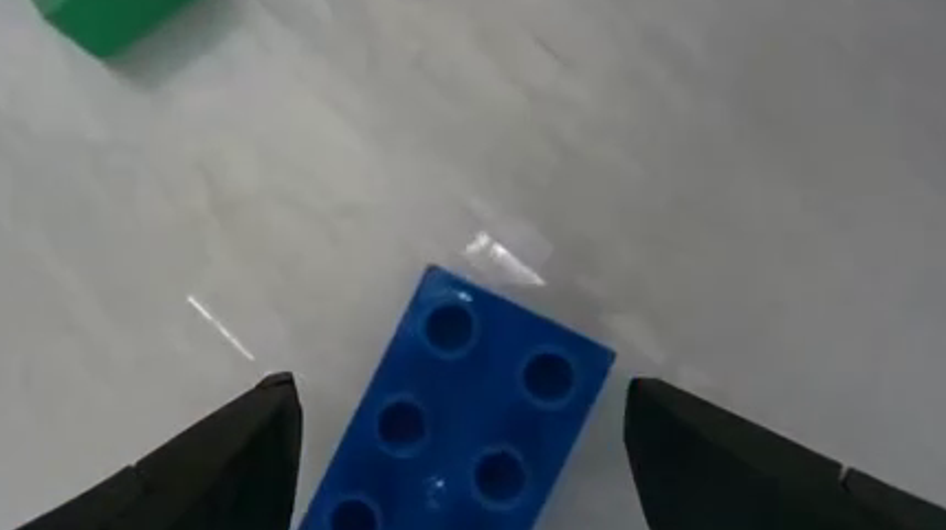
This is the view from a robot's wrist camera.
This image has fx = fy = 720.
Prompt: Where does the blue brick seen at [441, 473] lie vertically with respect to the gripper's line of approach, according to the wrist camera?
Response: down 0.9 cm

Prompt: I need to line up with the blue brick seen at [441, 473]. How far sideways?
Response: left 0.4 cm

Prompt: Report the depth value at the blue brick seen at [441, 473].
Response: about 10.8 cm

